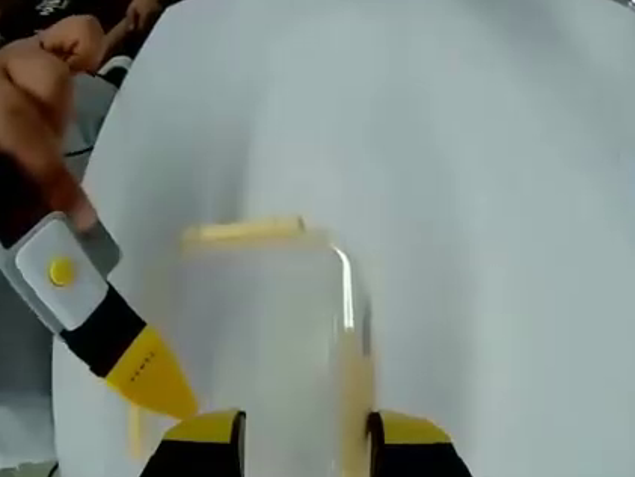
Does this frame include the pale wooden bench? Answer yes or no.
no
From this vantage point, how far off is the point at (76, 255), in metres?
0.070
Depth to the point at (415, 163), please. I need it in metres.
0.224
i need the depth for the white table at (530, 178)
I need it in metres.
0.203
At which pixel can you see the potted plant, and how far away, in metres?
potted plant not visible
